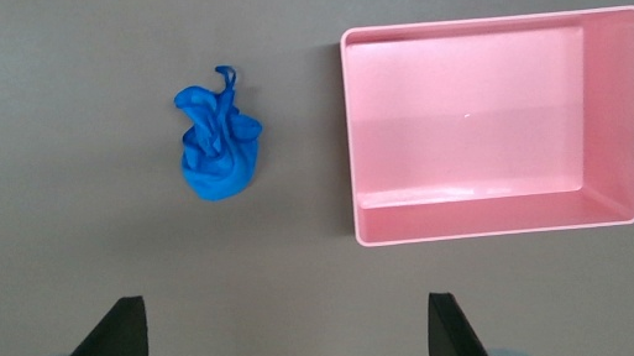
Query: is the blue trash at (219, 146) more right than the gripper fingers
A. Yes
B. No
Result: B.
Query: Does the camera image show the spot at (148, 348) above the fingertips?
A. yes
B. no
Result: B.
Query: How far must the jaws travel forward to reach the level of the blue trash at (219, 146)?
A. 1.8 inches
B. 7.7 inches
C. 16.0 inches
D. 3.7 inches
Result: C.
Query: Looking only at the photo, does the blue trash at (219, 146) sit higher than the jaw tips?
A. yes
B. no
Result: A.
